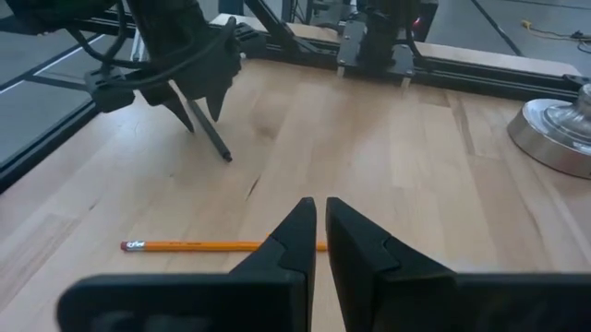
Should the end effector go left or right so it's aligned with the orange pencil?
A: left
B: right
Answer:
A
Advance the TCP 20 cm along its approach direction: would it remain short of the orange pencil?
A: No
B: Yes
Answer:
A
